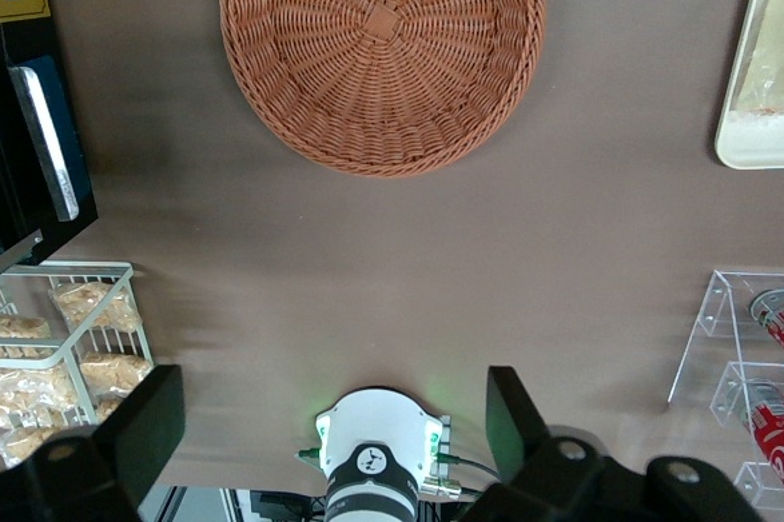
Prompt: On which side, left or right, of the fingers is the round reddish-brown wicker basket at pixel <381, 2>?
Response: right

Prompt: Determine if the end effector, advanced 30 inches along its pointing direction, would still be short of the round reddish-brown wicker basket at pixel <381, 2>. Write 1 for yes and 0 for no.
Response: 0

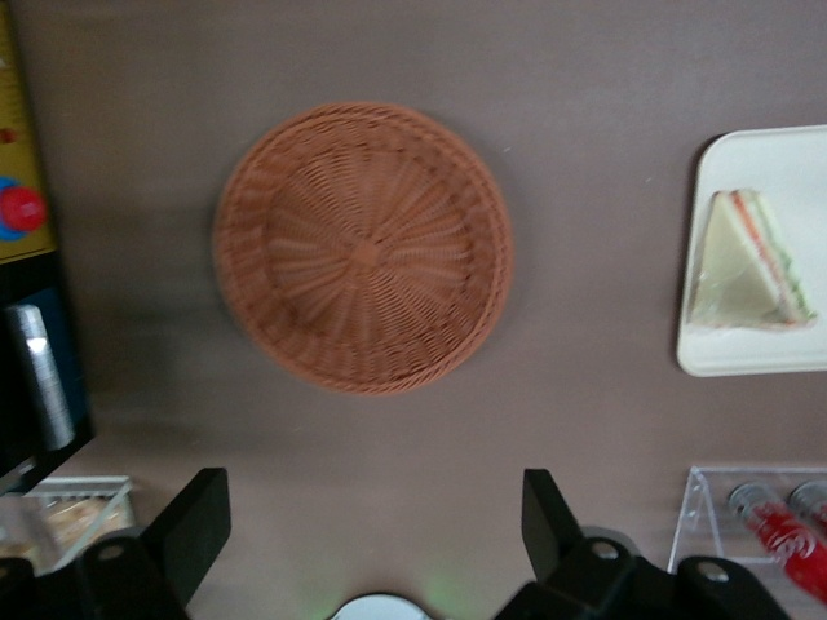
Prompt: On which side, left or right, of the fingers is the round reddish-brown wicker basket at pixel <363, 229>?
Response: left

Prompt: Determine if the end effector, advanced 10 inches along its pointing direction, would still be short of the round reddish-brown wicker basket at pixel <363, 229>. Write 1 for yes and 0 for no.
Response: 1

